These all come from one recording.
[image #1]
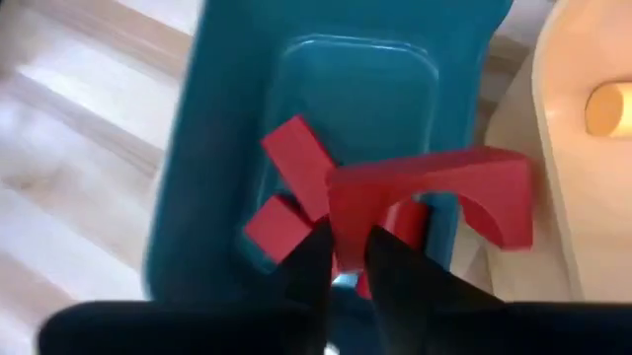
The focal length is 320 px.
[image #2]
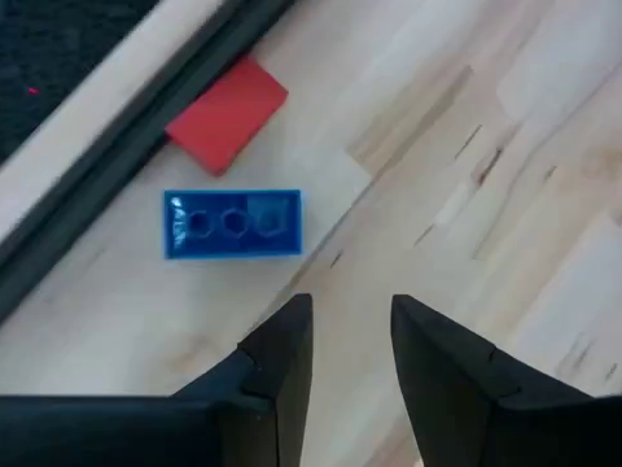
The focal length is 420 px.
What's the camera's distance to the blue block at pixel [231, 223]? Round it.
That's 20cm.
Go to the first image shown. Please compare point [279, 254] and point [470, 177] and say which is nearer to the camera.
I'd say point [470, 177].
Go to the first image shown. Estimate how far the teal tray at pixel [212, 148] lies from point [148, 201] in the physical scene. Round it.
10cm or so.
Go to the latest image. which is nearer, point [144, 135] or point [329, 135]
That's point [144, 135].
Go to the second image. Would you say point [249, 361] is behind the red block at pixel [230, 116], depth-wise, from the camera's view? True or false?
False
